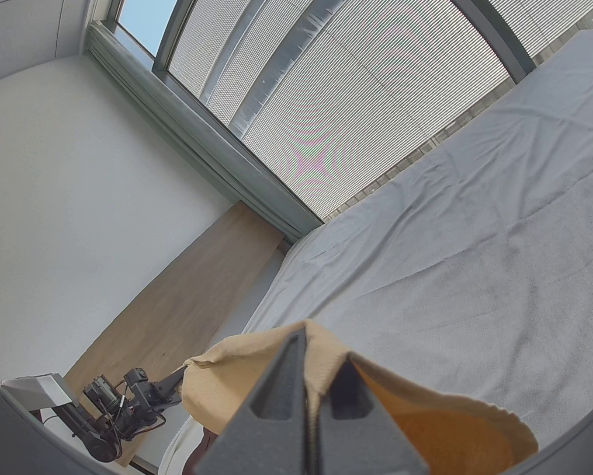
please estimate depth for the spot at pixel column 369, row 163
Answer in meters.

Approx. 1.135 m

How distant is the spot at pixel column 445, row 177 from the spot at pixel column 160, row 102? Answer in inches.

Approx. 64.4 in

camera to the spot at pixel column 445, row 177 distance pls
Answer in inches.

Approx. 23.8 in

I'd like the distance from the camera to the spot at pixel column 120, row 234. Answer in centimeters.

Approx. 100.8 cm

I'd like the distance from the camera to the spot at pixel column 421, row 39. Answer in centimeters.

Approx. 68.1 cm

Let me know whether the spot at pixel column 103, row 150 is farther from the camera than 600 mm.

Yes

